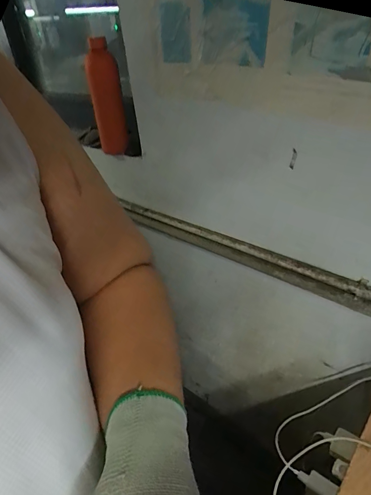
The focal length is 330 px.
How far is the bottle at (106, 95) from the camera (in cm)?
80.3
